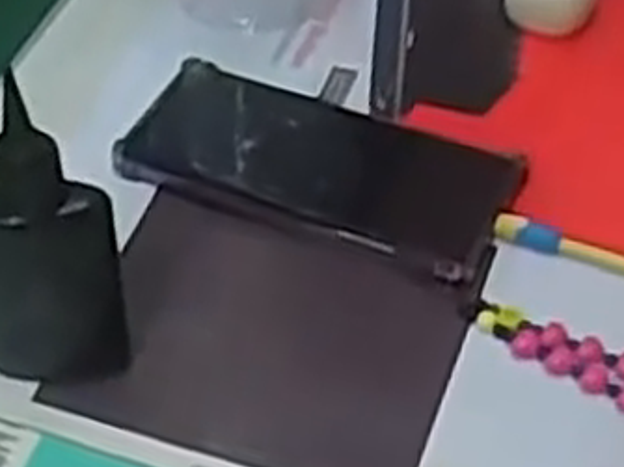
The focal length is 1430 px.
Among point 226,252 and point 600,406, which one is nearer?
point 600,406

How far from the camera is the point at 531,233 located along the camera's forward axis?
1.968 ft

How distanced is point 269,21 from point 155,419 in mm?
241

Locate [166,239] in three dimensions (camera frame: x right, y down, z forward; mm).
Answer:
(-64, 3, 634)

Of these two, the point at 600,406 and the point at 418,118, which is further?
the point at 418,118

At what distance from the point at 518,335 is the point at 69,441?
0.177 m

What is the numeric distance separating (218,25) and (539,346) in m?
0.247

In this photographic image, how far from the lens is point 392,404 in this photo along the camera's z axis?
56.6 cm

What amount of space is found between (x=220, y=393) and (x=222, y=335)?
0.088 feet

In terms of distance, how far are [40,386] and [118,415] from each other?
0.110 ft

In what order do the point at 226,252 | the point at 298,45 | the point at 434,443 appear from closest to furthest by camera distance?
the point at 434,443, the point at 226,252, the point at 298,45

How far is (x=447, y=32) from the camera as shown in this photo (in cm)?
70.4

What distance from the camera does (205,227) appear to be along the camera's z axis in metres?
0.626

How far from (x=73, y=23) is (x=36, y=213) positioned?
0.264 meters

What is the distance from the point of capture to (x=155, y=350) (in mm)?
559

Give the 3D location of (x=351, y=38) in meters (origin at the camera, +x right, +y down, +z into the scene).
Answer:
(0.019, -0.095, 0.705)

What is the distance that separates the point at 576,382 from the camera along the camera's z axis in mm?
550

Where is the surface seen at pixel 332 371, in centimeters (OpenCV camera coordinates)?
(0.8, 5.6, 58.3)

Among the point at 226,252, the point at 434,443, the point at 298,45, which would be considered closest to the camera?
the point at 434,443

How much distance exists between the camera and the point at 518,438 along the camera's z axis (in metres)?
0.534

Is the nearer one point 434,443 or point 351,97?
point 434,443

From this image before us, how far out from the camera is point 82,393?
1.795 ft

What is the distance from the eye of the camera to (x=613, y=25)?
709mm
